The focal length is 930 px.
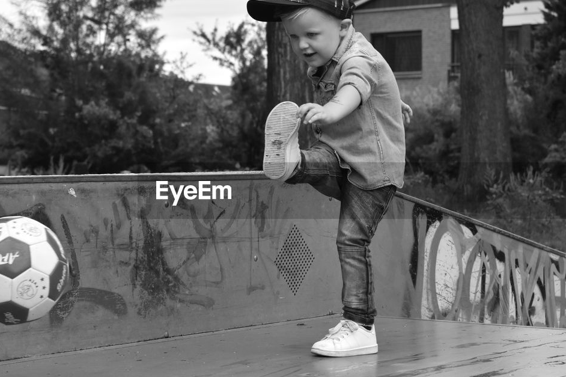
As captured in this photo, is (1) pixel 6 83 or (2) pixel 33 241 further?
(1) pixel 6 83

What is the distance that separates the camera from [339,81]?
14.9 feet

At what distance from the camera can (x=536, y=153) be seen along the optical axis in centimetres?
2118

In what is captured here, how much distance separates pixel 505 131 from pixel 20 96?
14472 mm

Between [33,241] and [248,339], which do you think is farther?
[248,339]

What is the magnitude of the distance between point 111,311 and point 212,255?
77 cm

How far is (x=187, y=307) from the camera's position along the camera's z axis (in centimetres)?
527

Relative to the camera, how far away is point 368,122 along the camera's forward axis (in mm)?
4638

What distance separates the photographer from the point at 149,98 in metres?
25.3

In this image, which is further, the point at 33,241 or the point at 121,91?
the point at 121,91

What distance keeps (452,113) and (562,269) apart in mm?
13049

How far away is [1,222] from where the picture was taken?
3959 mm

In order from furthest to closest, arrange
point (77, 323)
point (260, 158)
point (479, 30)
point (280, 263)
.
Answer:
1. point (260, 158)
2. point (479, 30)
3. point (280, 263)
4. point (77, 323)

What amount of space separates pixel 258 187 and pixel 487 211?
31.8 ft

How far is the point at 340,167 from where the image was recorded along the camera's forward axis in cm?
467

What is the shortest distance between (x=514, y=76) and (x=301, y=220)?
80.0ft

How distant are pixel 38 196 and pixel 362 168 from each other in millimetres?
1616

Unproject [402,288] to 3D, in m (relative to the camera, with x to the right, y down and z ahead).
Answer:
(0.83, 0.69, 6.53)

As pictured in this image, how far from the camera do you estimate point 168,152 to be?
83.6 feet

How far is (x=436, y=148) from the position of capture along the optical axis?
20982 millimetres

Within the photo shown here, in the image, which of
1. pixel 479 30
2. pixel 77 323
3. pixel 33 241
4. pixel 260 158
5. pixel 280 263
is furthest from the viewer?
pixel 260 158

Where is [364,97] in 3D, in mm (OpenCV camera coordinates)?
(383, -427, 4418)

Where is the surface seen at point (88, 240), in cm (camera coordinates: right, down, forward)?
(-102, 27, 484)
